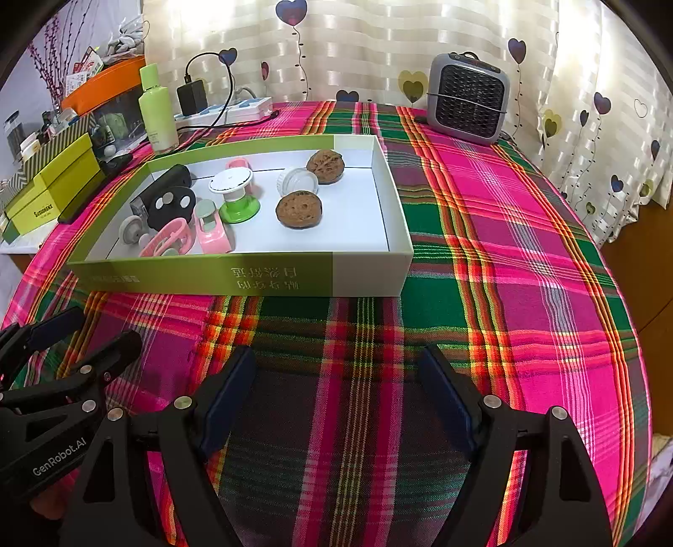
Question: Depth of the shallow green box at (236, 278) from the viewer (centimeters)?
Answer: 12.5 cm

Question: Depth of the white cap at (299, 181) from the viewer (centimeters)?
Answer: 17.3 cm

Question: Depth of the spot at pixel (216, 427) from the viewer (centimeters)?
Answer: 6.6 cm

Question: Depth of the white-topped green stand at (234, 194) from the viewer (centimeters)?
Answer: 16.5 cm

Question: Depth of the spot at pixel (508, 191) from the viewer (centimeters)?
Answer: 22.3 cm

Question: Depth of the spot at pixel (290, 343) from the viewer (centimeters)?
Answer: 12.5 cm

